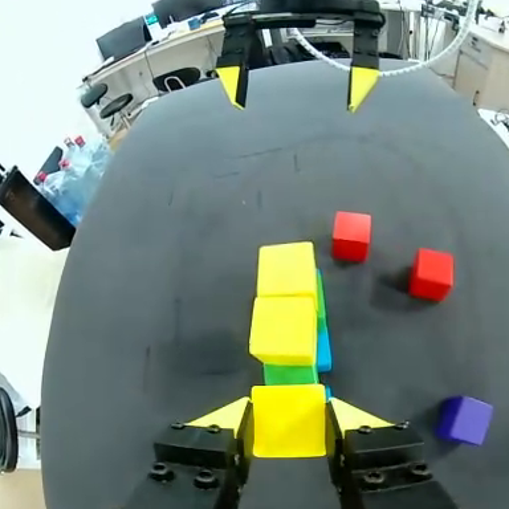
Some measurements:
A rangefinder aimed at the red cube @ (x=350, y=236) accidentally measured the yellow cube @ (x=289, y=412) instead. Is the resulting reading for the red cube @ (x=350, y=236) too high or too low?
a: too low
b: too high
a
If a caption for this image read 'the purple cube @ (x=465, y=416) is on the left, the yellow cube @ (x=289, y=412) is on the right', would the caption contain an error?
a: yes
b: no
a
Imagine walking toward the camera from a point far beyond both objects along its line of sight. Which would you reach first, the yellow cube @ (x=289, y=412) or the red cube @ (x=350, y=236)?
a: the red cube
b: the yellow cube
a
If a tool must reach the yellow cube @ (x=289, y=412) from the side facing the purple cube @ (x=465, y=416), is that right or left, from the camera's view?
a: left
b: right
b
